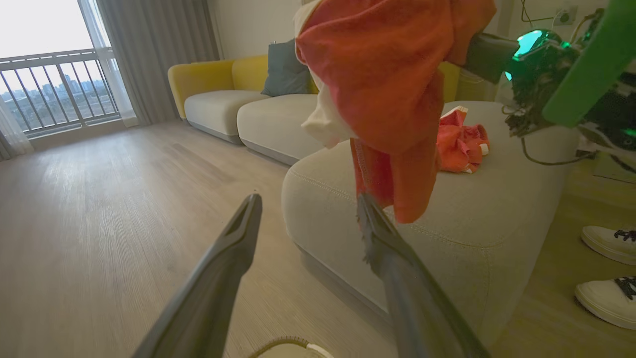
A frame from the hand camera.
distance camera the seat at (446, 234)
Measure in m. 0.383
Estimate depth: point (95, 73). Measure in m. 2.645
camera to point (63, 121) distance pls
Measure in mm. 2526
